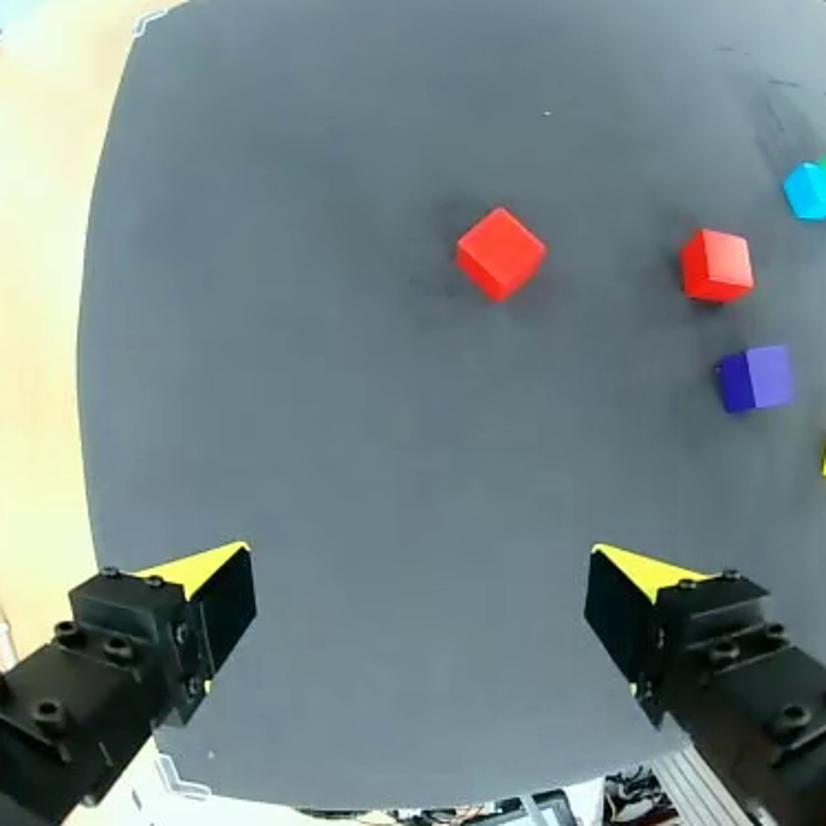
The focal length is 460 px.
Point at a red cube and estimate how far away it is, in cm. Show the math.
Location: (496, 252)
Endpoints: (473, 227), (527, 281)
Size in pixels = sqrt((527 - 473)^2 + (281 - 227)^2) = 76 px
Actual size ≈ 3.7 cm
Distance = focal length * actual size / size in pixels = 460 * 3.7 / 76 = 22.4 cm
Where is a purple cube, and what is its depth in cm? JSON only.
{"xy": [756, 377], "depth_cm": 18.9}
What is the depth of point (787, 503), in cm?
20.3
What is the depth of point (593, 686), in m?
0.200
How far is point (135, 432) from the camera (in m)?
0.239
